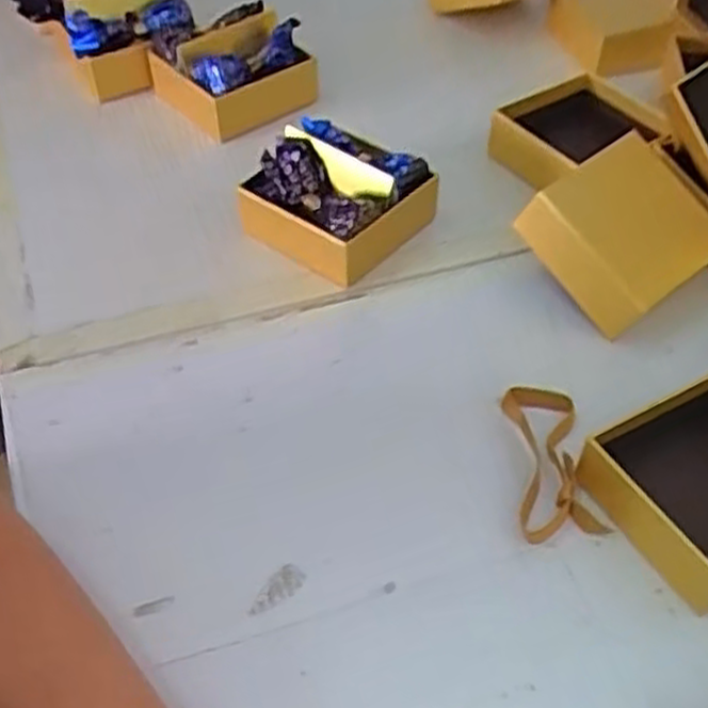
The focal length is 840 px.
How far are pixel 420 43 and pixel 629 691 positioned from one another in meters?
0.543

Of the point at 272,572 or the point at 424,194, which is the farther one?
the point at 424,194

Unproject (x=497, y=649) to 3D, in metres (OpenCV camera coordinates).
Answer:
(0.061, 0.125, 0.346)

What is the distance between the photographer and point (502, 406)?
0.434 m

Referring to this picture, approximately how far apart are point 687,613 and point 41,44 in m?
0.629

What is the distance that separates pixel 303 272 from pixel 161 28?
0.793 feet

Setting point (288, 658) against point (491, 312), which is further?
point (491, 312)

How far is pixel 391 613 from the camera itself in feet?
1.180

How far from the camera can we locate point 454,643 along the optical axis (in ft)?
1.142

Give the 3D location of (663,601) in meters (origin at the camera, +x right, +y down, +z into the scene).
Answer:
(0.136, 0.109, 0.362)

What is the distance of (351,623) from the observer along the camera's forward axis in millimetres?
356

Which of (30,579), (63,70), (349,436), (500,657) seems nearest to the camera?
(30,579)

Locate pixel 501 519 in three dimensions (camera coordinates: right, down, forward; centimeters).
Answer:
(7.0, 7.8, 39.2)

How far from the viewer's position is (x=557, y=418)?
0.425 m

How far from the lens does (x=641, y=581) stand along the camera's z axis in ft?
1.208

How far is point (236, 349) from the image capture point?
47.2 cm

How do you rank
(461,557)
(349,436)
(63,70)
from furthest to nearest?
(63,70)
(349,436)
(461,557)

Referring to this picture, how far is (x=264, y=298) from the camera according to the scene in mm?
499

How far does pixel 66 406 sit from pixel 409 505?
0.613ft

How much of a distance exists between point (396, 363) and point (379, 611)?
149 millimetres

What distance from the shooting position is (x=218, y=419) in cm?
43.7

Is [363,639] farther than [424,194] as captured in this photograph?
No

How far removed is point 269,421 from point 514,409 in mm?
126
